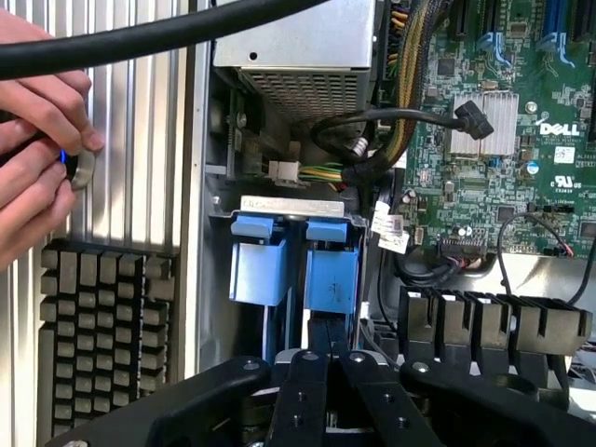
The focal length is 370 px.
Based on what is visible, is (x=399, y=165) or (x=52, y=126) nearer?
(x=399, y=165)

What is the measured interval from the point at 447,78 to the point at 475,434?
0.829 ft

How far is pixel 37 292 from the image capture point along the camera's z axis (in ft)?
1.179

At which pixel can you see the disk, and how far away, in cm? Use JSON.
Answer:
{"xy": [330, 275], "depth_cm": 15.5}

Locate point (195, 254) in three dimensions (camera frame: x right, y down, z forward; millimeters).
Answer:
(-43, 11, 153)

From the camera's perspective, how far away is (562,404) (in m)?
0.199

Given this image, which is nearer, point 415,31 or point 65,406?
point 415,31

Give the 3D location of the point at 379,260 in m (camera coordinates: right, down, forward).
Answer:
(0.064, 0.026, 0.289)

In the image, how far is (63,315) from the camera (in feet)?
1.053

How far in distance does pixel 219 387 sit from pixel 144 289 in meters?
0.248

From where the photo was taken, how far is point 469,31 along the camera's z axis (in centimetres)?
26.5

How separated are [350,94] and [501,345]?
0.535 ft

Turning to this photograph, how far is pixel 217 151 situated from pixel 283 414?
0.391 feet

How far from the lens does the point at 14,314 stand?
0.365 metres

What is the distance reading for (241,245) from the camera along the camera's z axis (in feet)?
0.525

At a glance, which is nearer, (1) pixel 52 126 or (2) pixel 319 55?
(2) pixel 319 55

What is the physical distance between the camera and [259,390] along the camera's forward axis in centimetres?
10.0

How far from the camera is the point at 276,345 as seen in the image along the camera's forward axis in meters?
0.199
